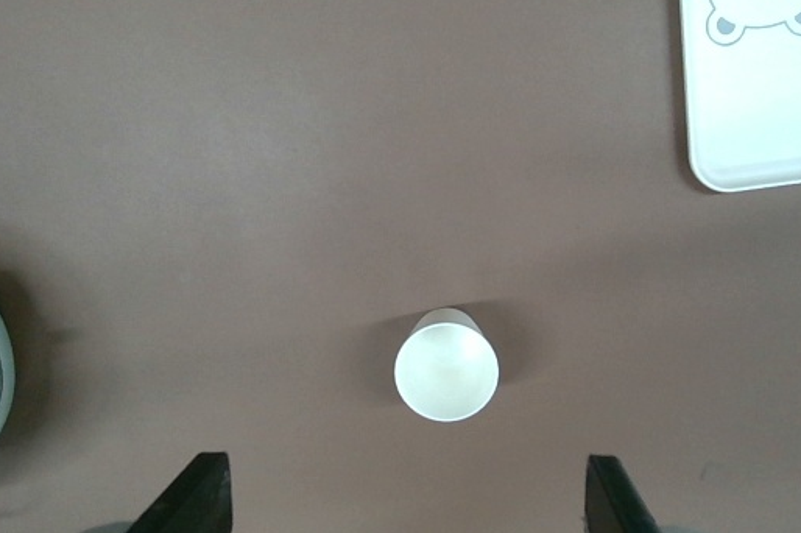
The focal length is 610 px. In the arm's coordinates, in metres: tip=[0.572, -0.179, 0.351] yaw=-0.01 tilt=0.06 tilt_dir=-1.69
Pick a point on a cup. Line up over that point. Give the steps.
Cup: pixel (446, 360)
Spot straight below the gripper: (437, 268)
Error right in the picture ≈ 0.008 m
Error up in the picture ≈ -0.056 m
Picture right, in the arm's axes = (cos(yaw), sin(yaw)) = (cos(-0.01), sin(-0.01)) = (1.000, -0.010)
Picture up, in the arm's axes = (-sin(yaw), cos(yaw)) = (0.010, 1.000)
Move = error right * picture right + error up * picture up = 0.008 * (1.000, -0.010) + (-0.056) * (0.010, 1.000) = (0.007, -0.056) m
New position = tip + move = (0.572, -0.179) + (0.007, -0.056) = (0.579, -0.235) m
Length of the move = sqrt(0.007^2 + (-0.056)^2) = 0.056 m
Lined up before moving (within 0.02 m)? 0.056 >= 0.02, so no
